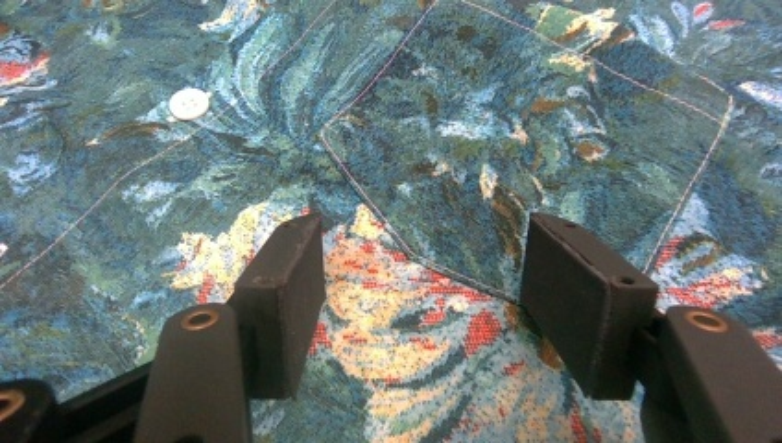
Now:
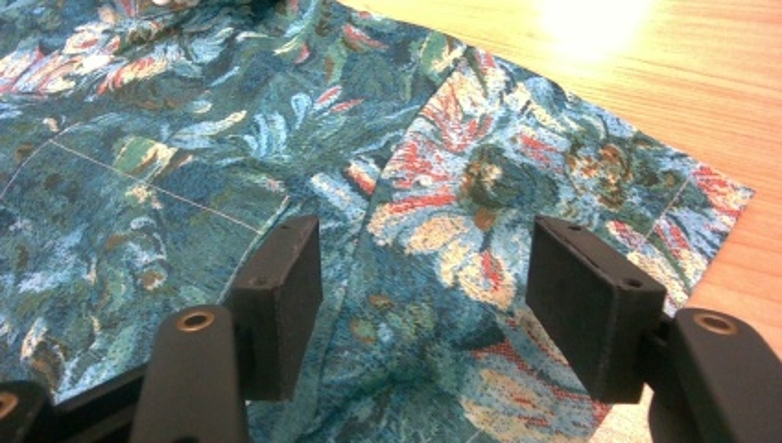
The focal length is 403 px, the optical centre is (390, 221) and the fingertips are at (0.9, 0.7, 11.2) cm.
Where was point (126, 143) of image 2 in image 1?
[543, 9]
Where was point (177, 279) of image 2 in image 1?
[630, 155]
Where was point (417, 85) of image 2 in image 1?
out of view
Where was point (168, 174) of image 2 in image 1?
[608, 48]
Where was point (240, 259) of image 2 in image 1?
[710, 147]
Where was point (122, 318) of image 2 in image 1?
[562, 182]
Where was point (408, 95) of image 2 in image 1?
out of view
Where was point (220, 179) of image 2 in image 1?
[662, 65]
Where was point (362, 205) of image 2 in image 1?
out of view
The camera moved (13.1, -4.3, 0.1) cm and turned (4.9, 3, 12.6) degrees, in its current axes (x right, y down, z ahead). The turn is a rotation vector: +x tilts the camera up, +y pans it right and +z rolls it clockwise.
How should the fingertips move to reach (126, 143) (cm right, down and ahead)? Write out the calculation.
In image 1: (543, 9)
Lens distortion: small
Without the rotation = (543, 9) rotated by (-4.9, -3, -12.6) degrees = (471, 30)
Disparity in x = 471 - 126 = 345 px
Pixels from centre = 471 - 390 = 81 px
Depth = (focal length * move right - pixels from centre * move ahead) / disparity = (403 * 13.1 - 81 * 0.1) / 345 = (5279.3 - 8.1) / 345 = 5271.2 / 345 = 15.3 cm
Right of the camera = (x - centre x) * depth / focal length = (126 - 390) * 15.3 / 403 = -10.0 cm
Down from the camera = (y - centre y) * depth / focal length = (143 - 221) * 15.3 / 403 = -3.0 cm
From the fingertips = (right, down, depth) - fingertips = (-10.0, -3.0, 15.3) - (0.9, 0.7, 11.2) = (-10.9, -3.7, 4.1) cm
Between the fingers? no
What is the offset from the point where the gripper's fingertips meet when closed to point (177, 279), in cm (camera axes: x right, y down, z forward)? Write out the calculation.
In image 1: (630, 155)
Lens distortion: small
Without the rotation = (630, 155) rotated by (-4.9, -3, -12.6) degrees = (584, 145)
Disparity in x = 584 - 177 = 407 px
Pixels from centre = 584 - 390 = 194 px
Depth = (focal length * move right - pixels from centre * move ahead) / disparity = (403 * 13.1 - 194 * 0.1) / 407 = (5279.3 - 19.4) / 407 = 5259.9 / 407 = 12.9 cm
Right of the camera = (x - centre x) * depth / focal length = (177 - 390) * 12.9 / 403 = -6.8 cm
Down from the camera = (y - centre y) * depth / focal length = (279 - 221) * 12.9 / 403 = 1.9 cm
From the fingertips = (right, down, depth) - fingertips = (-6.8, 1.9, 12.9) - (0.9, 0.7, 11.2) = (-7.7, 1.2, 1.7) cm
Between the fingers? no
